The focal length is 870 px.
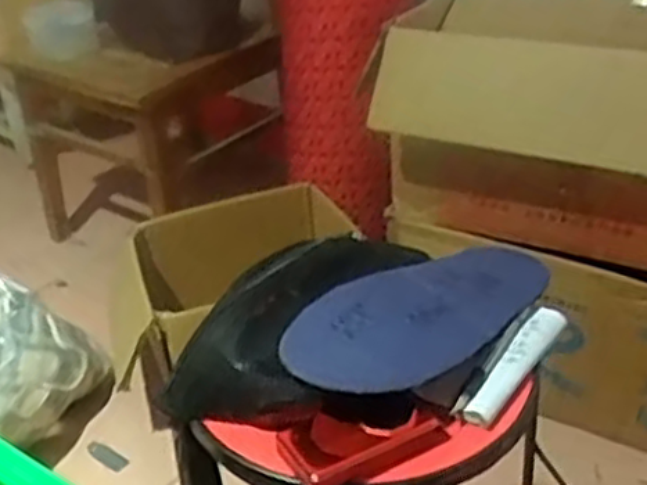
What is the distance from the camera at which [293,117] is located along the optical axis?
1612mm

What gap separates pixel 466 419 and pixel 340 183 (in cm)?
98.2

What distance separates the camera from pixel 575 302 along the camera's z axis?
1.19 m

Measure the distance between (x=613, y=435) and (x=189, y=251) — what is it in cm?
76.5

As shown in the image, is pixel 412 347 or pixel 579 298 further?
pixel 579 298

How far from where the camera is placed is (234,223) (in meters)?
1.53

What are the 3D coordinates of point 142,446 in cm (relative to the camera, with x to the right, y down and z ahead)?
(-26.6, 30.0, 127.7)

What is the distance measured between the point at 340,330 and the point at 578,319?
2.103 ft

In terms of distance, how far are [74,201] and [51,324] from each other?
815 millimetres

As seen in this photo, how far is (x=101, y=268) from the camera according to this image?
67.18 inches

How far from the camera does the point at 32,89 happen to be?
1.74 m

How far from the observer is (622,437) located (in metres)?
1.23

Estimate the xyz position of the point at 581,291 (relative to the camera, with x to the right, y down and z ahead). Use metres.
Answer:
(0.347, 0.066, 1.185)

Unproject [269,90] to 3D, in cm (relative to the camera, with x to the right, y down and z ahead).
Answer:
(-12.5, -35.2, 202.4)

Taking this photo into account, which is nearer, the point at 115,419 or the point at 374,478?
the point at 374,478

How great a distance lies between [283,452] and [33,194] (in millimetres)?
1536

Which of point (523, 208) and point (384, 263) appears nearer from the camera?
point (384, 263)

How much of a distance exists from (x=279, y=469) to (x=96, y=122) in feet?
4.19

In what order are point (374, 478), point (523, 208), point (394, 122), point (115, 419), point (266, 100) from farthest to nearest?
point (266, 100), point (394, 122), point (115, 419), point (523, 208), point (374, 478)

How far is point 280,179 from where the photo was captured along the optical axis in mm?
1726

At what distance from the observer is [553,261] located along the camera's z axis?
3.953 feet

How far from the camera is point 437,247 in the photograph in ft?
4.28

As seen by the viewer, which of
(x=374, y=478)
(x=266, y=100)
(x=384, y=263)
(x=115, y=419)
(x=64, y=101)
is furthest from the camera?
(x=266, y=100)
